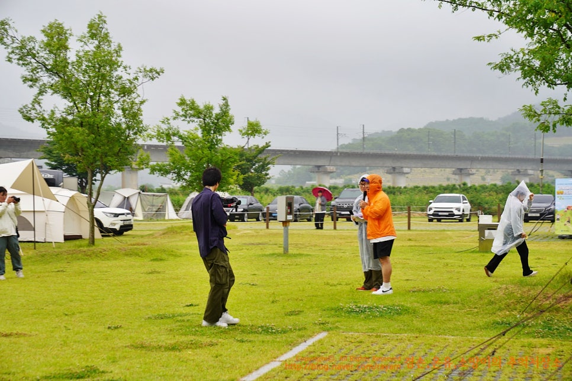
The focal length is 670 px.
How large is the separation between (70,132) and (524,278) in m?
13.0

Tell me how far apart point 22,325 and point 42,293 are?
2994mm

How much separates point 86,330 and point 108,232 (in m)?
18.4

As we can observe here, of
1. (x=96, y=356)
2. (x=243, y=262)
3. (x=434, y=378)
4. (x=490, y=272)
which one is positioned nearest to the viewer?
(x=434, y=378)

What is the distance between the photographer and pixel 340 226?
33.7m

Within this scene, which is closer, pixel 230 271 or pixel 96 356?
pixel 96 356

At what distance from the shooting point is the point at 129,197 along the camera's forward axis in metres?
41.8

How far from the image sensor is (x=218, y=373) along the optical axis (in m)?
5.59

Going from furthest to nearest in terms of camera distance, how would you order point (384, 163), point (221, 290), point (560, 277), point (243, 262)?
point (384, 163)
point (243, 262)
point (560, 277)
point (221, 290)

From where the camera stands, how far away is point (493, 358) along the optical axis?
19.6 feet

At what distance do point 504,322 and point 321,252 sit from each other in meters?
10.3

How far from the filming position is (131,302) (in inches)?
387

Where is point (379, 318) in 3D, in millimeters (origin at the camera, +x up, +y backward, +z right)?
(-1578, -8203, 1148)

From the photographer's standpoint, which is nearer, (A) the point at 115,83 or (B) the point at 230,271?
(B) the point at 230,271

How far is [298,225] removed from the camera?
3438 cm

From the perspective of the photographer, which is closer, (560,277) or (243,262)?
(560,277)

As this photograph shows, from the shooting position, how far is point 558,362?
5859 mm

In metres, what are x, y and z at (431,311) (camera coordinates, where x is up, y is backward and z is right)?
(-1.57, -8.66, 1.90)

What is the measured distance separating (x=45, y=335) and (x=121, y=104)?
13.1 meters

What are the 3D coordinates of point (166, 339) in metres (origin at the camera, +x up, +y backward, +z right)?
(-1.57, -7.04, -1.26)

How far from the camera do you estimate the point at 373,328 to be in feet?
24.8

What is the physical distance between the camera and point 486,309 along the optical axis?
8688 millimetres

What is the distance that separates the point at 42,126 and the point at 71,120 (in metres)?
1.02
